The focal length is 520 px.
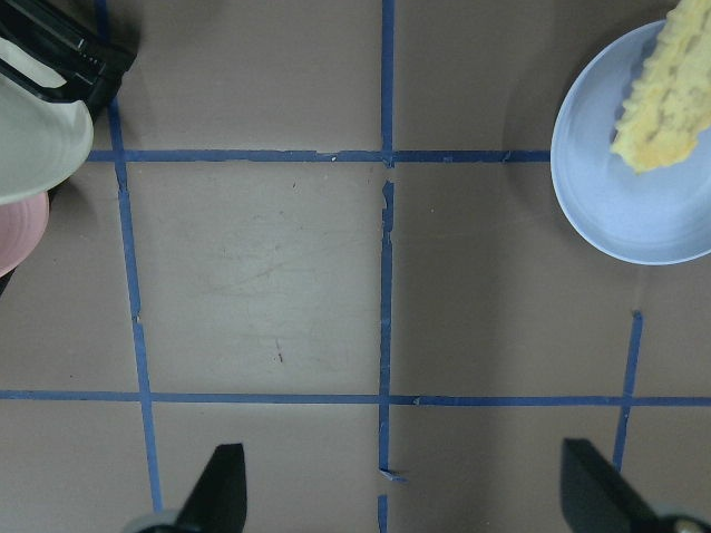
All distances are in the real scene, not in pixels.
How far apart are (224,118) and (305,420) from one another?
0.307 m

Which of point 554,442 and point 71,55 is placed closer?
point 71,55

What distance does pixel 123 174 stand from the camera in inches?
18.58

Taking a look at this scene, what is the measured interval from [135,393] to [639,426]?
517mm

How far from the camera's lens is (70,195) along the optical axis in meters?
0.479

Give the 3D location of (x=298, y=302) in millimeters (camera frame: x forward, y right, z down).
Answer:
(500, -56, 35)

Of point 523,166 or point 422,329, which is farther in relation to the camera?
point 422,329

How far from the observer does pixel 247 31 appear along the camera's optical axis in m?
0.436

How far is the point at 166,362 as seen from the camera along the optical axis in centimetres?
52.1

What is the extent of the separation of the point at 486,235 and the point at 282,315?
209 mm

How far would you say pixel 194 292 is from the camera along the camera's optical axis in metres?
0.500

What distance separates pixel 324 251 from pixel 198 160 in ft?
0.461

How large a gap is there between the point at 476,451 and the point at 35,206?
47.4 cm

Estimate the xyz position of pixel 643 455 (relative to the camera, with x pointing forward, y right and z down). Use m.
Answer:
(0.533, 0.300, 0.197)

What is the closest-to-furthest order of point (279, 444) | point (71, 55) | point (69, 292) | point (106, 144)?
point (71, 55) → point (106, 144) → point (69, 292) → point (279, 444)

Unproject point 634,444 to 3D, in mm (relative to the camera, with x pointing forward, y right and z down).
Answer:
(529, 289, 184)

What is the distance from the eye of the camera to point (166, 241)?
488 mm

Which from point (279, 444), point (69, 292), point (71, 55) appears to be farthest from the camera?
point (279, 444)

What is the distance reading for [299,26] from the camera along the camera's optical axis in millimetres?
434

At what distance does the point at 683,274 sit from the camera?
0.479 m

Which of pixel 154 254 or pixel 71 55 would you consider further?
pixel 154 254

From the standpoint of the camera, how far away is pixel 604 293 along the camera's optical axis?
0.488m

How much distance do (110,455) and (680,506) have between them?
0.611 m
